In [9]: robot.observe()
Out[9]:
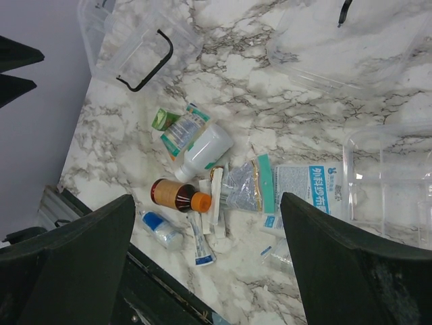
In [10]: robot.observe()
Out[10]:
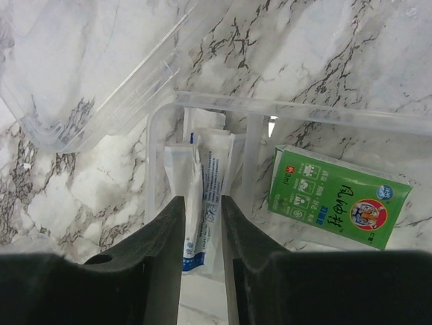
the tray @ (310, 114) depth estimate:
15.2 cm.
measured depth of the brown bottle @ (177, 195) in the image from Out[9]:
39.9 cm.
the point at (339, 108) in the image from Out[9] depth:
32.7 cm.
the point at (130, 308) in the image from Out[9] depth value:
47.6 cm.
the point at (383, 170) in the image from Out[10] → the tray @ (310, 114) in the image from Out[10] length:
4.6 cm.
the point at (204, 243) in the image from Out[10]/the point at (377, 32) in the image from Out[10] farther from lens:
The point at (204, 243) in the image from Out[10].
